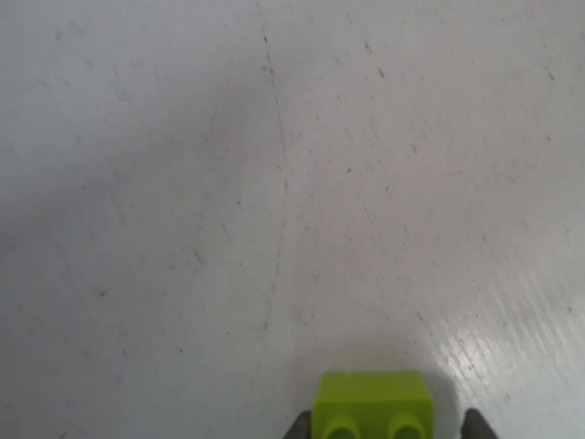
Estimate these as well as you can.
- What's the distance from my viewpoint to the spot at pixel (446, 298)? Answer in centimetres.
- Around 8.7 centimetres.
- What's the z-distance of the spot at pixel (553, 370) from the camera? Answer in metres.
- Around 0.079 metres.
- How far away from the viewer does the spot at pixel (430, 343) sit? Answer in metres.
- Around 0.087 metres.
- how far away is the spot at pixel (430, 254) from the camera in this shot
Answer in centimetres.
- Around 8.9 centimetres.
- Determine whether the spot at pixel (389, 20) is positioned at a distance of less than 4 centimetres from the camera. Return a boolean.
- False
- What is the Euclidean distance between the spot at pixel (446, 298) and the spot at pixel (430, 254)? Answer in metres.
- Around 0.014 metres.
